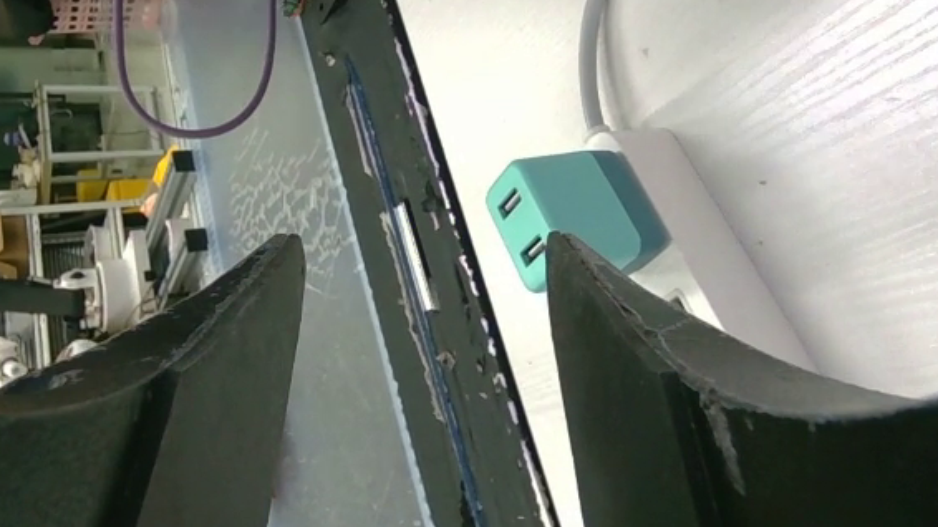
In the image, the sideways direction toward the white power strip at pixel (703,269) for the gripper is right.
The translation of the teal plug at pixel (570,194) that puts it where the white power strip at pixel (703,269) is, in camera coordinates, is 4.4 centimetres to the right, 2.5 centimetres down and 0.4 centimetres forward.
